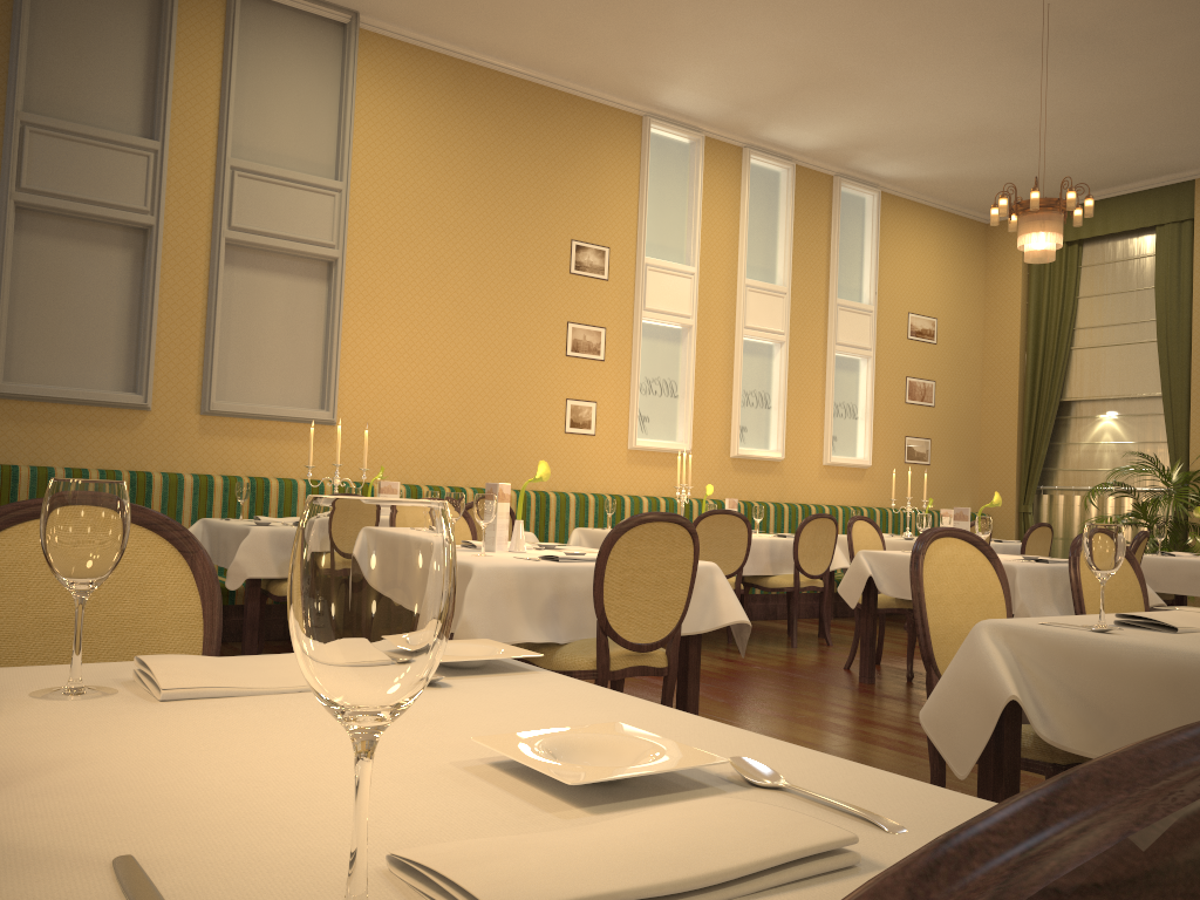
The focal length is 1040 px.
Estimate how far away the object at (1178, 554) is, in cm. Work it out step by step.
Edges: (1159, 554), (1198, 554)
Real size ~ 29.3 cm
Size in the image = 1198 - 1159 = 39 px
Depth = focal length * real size / size in the image = 1040 * 29.3 / 39 = 781.3 cm
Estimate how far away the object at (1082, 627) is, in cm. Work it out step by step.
Edges: (1039, 624), (1115, 630)
Real size ~ 16.4 cm
Size in the image = sqrt((1115 - 1039)**2 + (630 - 624)**2) = 76 px
Depth = focal length * real size / size in the image = 1040 * 16.4 / 76 = 224.4 cm
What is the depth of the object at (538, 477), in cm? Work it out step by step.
Edges: (542, 460), (513, 551)
Real size ~ 38.6 cm
Size in the image = sqrt((542 - 513)**2 + (551 - 460)**2) = 96 px
Depth = focal length * real size / size in the image = 1040 * 38.6 / 96 = 418.2 cm
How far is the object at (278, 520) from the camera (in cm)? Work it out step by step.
Edges: (253, 519), (298, 521)
Real size ~ 27.2 cm
Size in the image = sqrt((298 - 253)**2 + (521 - 519)**2) = 45 px
Depth = focal length * real size / size in the image = 1040 * 27.2 / 45 = 628.6 cm
